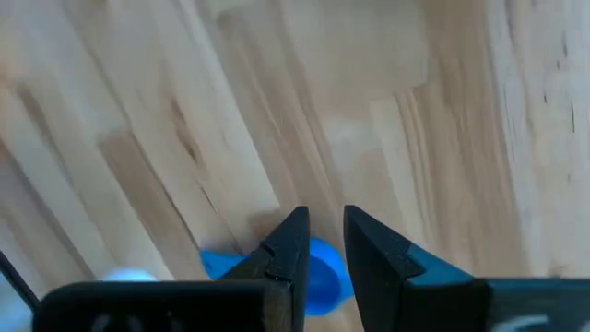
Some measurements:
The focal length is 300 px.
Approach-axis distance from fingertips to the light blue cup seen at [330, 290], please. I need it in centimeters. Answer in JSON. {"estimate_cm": 8.2}
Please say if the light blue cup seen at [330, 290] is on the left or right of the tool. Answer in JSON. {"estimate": "right"}
